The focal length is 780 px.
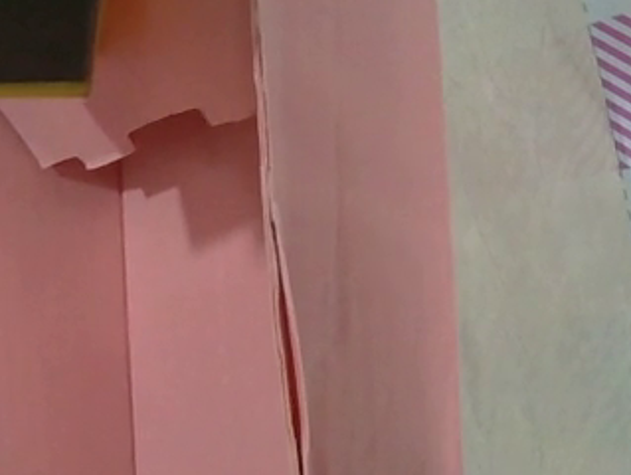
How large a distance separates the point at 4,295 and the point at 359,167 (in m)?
0.10

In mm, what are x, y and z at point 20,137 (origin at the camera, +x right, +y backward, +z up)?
(-69, -181, 23)

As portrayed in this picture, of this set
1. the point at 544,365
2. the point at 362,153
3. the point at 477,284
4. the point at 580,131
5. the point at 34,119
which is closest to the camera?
the point at 362,153

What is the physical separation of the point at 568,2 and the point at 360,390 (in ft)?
1.20

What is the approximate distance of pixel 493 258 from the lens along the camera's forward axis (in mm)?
334

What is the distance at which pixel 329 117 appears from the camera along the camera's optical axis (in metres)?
0.11

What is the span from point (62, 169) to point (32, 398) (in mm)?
55

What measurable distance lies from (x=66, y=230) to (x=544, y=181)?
0.838ft

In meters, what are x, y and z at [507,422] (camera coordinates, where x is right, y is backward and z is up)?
(0.080, -0.324, -0.077)

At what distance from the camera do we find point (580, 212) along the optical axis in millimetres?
400

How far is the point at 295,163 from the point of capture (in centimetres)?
10.7

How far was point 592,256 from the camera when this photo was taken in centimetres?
40.3

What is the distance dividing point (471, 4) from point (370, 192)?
0.26 meters

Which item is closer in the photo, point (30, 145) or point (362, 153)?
point (362, 153)

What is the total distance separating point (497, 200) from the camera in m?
0.34

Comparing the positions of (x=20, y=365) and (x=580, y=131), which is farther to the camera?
(x=580, y=131)

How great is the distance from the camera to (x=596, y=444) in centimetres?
37.9

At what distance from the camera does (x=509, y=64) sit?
366 millimetres

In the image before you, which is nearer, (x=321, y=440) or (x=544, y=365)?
(x=321, y=440)

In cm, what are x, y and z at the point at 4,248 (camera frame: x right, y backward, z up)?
(-7.1, -17.6, -0.3)

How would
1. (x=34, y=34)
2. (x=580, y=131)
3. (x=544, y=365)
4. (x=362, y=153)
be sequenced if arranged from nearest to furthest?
(x=34, y=34) → (x=362, y=153) → (x=544, y=365) → (x=580, y=131)

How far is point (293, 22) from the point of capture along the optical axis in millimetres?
110

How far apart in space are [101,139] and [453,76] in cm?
19.7
